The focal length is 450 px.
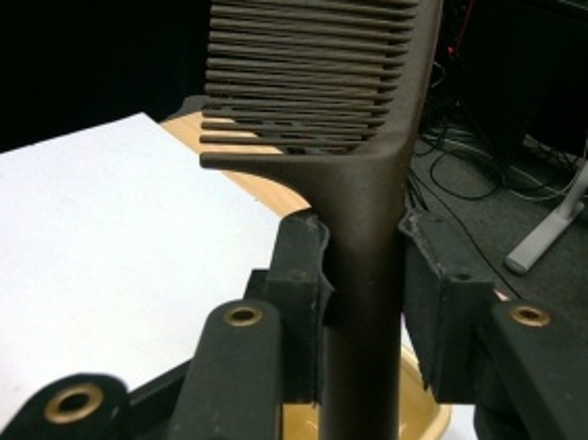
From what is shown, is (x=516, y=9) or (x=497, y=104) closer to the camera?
(x=516, y=9)

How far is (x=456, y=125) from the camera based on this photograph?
1.984 meters

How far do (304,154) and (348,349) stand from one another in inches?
1.68

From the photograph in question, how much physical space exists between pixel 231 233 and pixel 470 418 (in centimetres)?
22.9

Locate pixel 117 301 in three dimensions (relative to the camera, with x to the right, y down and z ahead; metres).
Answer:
(-0.124, 0.058, 0.328)

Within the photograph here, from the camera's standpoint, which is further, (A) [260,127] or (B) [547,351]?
(A) [260,127]

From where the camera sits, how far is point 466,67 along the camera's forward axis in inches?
71.04

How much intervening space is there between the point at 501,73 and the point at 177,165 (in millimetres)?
1468

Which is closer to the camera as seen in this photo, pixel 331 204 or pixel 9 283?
pixel 331 204

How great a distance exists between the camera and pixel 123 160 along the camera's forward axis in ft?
1.493

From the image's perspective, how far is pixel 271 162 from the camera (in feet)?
0.314

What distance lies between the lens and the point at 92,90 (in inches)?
33.00

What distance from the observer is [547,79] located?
4.308 ft

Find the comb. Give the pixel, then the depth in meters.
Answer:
(356, 179), 0.094 meters

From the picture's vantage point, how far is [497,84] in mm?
1586

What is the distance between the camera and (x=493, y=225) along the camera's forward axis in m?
1.499

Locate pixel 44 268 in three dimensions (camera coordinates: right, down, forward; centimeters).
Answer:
(-18.3, 3.6, 34.5)

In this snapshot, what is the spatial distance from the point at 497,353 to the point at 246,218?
35.1 cm
